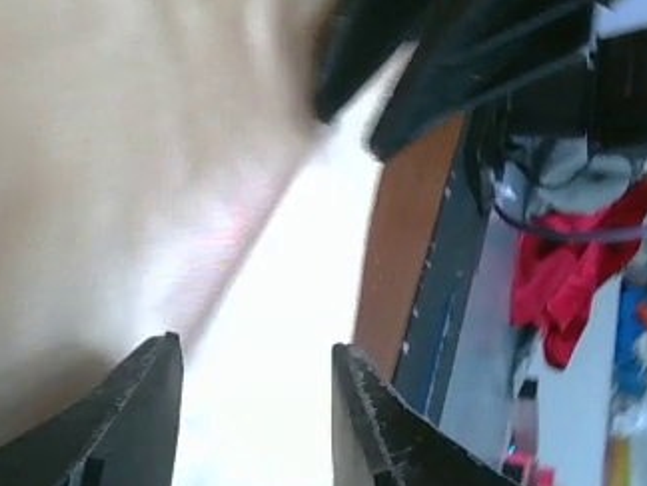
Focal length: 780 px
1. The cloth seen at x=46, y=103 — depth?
13.8 centimetres
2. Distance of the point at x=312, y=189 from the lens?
26.4 centimetres
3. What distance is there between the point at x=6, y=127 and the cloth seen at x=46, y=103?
1.1 centimetres
